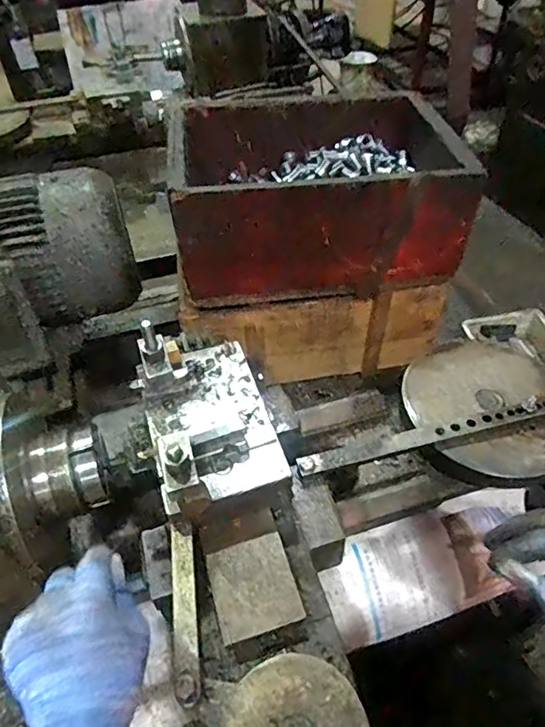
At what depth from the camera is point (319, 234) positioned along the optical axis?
60.0 cm

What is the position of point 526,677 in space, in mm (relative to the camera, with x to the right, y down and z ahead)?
(260, 322, 529)

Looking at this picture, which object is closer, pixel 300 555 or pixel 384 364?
pixel 300 555

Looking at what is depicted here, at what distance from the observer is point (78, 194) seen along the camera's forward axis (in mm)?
636

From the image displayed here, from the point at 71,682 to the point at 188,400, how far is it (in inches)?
10.50

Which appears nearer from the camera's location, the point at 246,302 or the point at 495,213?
the point at 246,302

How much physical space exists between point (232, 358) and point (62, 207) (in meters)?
0.286

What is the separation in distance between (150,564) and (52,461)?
135 millimetres

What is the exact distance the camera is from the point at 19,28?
7.469 ft

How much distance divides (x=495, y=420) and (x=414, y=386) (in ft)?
0.299

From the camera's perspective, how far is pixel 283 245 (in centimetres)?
60.8

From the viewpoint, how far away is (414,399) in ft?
1.893

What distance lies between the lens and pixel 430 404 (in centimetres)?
56.9

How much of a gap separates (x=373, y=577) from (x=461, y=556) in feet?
0.339

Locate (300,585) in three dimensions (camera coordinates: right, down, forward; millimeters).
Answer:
(24, 190, 443)

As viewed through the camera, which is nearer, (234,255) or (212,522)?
(212,522)

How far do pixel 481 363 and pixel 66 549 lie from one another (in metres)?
0.494

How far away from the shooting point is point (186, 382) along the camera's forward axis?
52.2cm

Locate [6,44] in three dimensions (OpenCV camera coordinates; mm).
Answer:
(-1169, -1403, 2274)

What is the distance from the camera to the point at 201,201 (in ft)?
1.823

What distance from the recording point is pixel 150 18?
7.970ft

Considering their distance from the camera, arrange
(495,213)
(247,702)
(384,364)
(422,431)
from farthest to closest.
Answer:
(495,213), (384,364), (422,431), (247,702)

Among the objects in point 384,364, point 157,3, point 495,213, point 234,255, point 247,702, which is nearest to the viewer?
point 247,702
